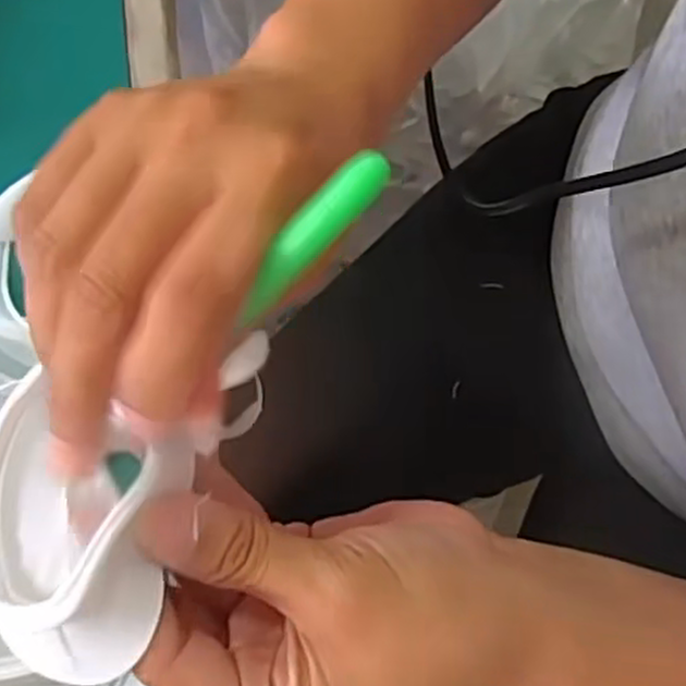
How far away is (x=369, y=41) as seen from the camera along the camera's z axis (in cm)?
25.8

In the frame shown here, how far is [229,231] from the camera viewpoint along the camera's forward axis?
175 millimetres

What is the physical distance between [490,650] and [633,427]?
22.2cm

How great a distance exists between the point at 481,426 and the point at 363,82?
1.074 feet

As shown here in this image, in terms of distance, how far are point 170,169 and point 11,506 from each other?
0.100m

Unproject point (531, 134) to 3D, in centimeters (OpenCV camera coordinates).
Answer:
(13.3, -14.8, 56.7)

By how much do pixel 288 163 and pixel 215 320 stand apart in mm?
43

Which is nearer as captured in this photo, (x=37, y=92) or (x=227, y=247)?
(x=227, y=247)

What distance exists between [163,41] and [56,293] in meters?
0.204

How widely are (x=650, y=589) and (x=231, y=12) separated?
0.633m

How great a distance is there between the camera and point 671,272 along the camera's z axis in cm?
28.6

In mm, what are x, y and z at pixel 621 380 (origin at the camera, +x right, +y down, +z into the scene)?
(139, 18, 416)

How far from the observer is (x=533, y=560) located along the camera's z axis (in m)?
0.258

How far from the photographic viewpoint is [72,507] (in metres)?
0.207

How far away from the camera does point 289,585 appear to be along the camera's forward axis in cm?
22.0

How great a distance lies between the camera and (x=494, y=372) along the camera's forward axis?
0.543m

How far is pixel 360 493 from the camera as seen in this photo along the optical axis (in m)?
0.530

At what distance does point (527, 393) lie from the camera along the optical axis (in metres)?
0.538

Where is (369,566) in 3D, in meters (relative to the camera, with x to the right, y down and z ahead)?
(0.007, 0.059, 0.225)
